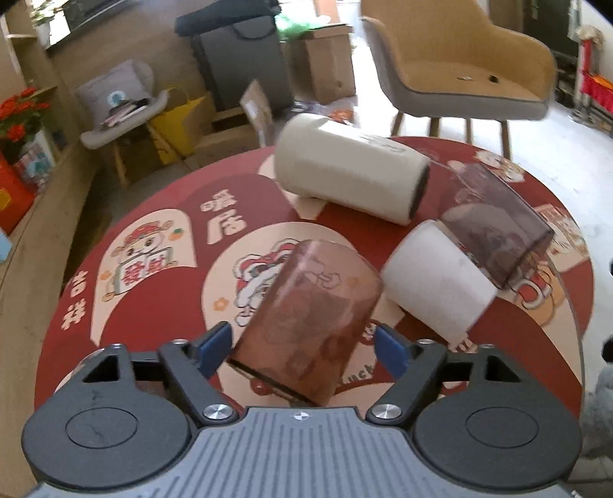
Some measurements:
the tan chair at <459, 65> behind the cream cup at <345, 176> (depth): 17.3 inches
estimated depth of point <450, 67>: 26.0 inches
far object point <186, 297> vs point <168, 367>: Point <186, 297>
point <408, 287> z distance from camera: 6.4 inches
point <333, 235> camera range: 10.7 inches
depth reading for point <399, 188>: 8.7 inches
